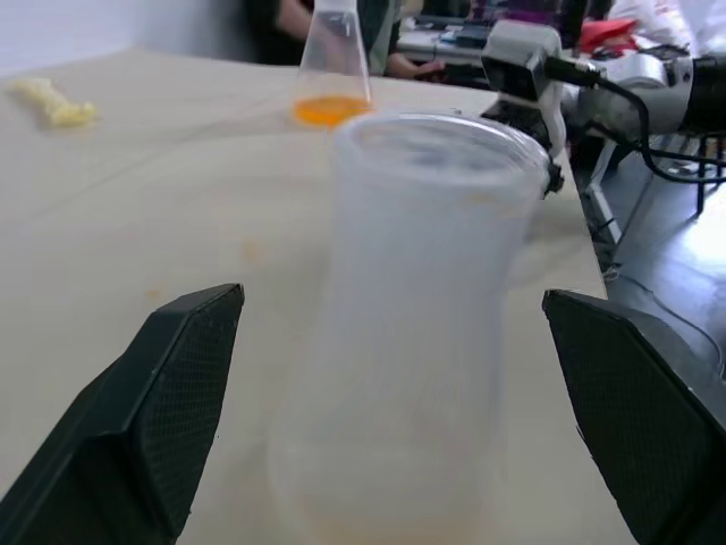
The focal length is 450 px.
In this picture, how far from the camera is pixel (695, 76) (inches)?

Maybe 13.2 in.

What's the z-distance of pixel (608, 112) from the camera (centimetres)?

36.0 cm, roughly.

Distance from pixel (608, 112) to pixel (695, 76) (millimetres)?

Straight line: 64 mm.

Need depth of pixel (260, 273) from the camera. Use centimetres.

Around 27.3 cm.

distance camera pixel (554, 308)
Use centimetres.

I'd estimate 10.1 cm.

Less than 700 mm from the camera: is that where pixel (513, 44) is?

yes

